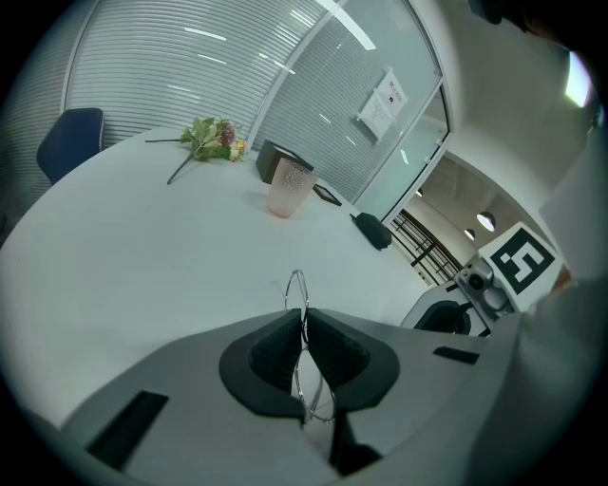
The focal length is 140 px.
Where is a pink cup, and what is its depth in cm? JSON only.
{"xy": [294, 181], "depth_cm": 22.4}
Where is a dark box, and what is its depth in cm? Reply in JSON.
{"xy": [271, 152], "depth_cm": 35.4}
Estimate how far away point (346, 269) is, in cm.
25.4
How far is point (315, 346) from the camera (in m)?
0.086
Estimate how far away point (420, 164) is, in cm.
151.2
